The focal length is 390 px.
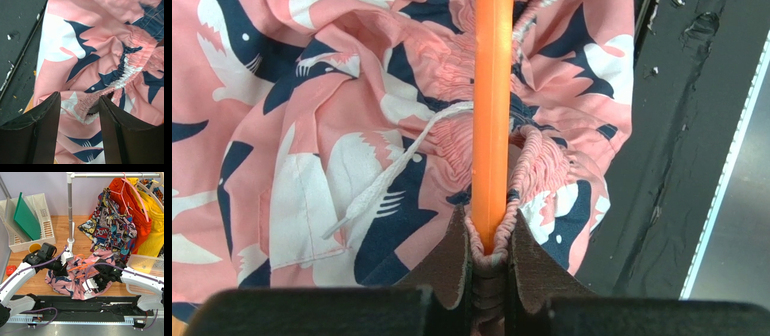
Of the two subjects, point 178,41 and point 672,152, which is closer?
point 178,41

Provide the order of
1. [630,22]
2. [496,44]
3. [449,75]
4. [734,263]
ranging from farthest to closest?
[734,263] > [630,22] > [449,75] > [496,44]

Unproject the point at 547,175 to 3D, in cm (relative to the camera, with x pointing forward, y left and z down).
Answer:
(14.6, -2.9, 0.3)

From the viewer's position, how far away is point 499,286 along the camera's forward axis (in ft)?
0.250

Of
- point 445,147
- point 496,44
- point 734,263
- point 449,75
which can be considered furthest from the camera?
point 734,263

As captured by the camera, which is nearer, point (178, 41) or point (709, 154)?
point (178, 41)

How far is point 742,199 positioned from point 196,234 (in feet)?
1.416

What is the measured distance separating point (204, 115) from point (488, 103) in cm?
19.7

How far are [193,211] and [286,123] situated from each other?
0.099 meters

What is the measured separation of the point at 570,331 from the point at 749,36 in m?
0.408

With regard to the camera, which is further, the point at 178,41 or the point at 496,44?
the point at 178,41

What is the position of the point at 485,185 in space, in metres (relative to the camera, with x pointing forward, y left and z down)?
(0.114, -0.004, 0.005)

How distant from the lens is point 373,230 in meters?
0.168

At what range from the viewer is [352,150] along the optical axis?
187mm

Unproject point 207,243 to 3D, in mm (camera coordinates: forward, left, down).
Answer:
(251, 165, 47)

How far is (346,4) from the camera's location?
0.201m

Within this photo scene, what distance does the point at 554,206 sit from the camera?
150 mm

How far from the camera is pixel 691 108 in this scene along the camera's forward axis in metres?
0.325

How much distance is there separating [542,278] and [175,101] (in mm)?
230

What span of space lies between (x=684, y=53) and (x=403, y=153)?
27.3 centimetres

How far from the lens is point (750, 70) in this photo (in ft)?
1.095

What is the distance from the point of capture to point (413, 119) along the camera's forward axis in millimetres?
193

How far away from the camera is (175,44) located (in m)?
0.210
